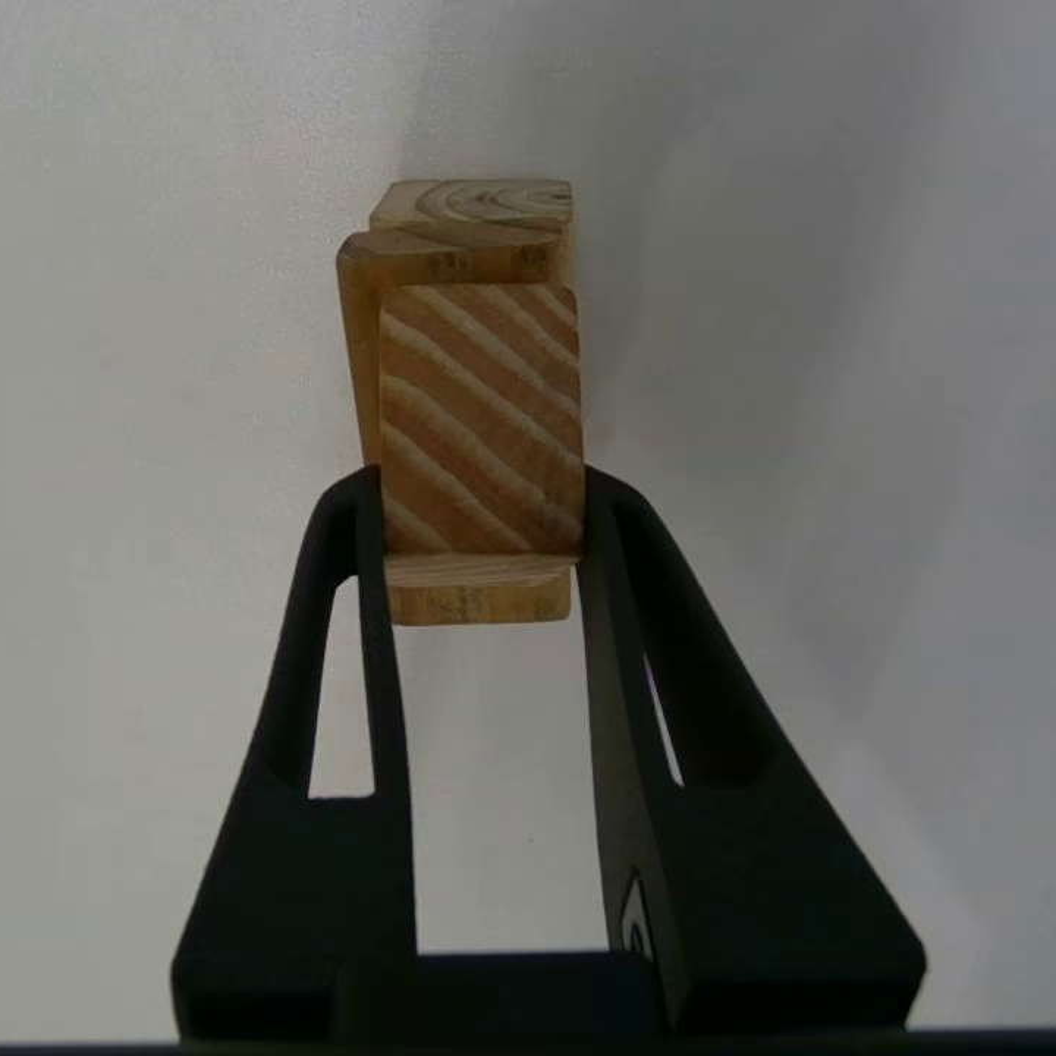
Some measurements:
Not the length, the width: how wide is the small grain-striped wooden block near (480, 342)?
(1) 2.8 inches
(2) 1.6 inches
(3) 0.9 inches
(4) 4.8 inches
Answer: 3
